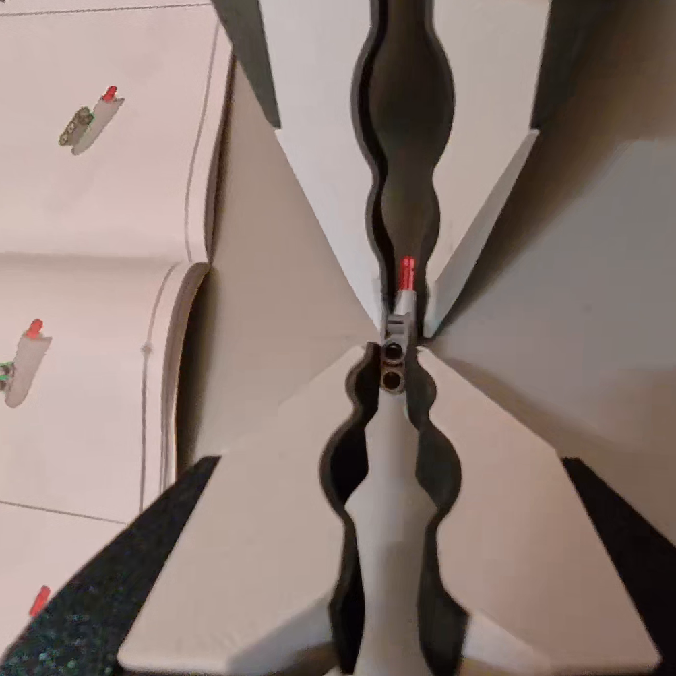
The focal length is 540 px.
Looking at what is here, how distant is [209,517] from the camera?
8.3 centimetres

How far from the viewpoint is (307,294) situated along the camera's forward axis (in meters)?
0.19

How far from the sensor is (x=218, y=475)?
93 mm

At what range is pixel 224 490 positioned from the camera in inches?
3.51

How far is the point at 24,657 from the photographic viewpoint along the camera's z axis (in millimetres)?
64

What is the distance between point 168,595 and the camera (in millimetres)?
71

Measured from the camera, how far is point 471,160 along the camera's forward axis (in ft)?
0.45

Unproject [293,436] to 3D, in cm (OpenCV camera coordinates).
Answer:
(-0.8, 1.9, 10.1)

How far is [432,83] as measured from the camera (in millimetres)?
197

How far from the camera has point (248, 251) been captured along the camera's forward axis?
0.20 m
